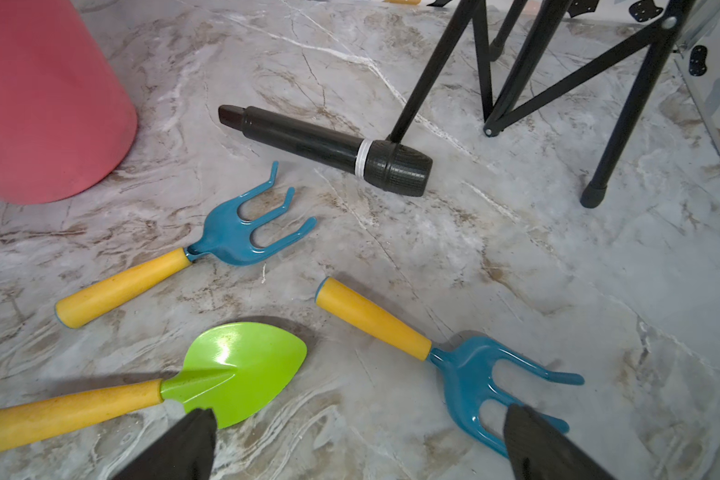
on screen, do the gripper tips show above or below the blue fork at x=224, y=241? below
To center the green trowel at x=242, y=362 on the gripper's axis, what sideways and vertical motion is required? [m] left 0.100m / down 0.103m
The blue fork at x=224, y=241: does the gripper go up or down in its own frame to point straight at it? down
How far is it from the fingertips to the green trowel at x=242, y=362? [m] roughly 0.189m
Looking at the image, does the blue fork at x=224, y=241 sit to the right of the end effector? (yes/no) no
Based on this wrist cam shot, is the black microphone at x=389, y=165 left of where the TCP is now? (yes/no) no
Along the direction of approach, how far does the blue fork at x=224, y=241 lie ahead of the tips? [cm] roughly 19.6cm
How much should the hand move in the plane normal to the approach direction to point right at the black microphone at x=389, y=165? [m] right 0.022m / up 0.023m
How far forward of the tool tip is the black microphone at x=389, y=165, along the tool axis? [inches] roughly 8.9in
